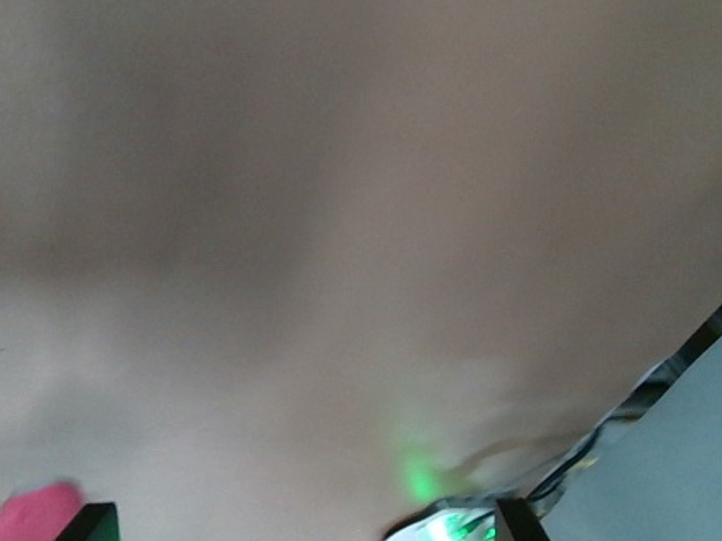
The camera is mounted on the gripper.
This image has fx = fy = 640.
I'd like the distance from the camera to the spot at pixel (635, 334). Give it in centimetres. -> 80.5 cm
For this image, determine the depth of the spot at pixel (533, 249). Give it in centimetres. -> 61.5 cm
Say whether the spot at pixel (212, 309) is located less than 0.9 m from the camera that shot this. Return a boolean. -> true
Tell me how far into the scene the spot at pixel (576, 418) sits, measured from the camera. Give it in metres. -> 0.935 m
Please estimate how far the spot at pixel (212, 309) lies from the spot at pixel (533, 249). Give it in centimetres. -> 30.6 cm
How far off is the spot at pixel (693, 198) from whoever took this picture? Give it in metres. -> 0.635 m
